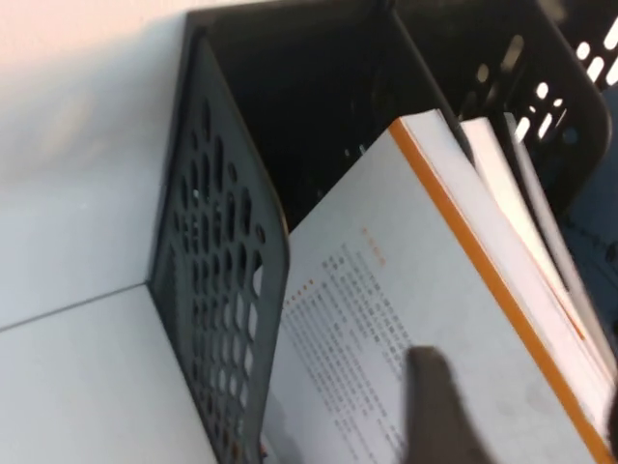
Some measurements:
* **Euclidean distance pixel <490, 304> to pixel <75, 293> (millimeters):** 287
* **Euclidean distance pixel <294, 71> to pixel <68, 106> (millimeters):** 93
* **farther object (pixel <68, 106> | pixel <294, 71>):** pixel <294, 71>
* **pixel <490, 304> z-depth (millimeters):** 204
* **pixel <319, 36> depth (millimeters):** 237
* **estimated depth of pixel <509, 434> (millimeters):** 211
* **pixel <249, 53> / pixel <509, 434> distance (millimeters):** 172
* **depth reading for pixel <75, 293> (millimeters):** 391
